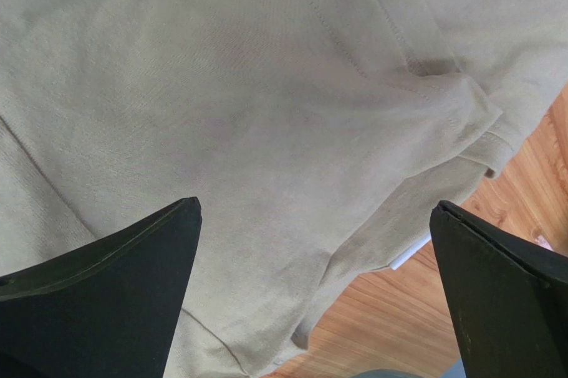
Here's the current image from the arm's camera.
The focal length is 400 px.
Input: how far do the fingers have to go forward to get to the tan t-shirt at pixel [155, 71]
Answer in centimeters.
Output: 3.5
Input: Left of the end effector or right of it, where's the tan t-shirt at pixel [155, 71]?
Output: left
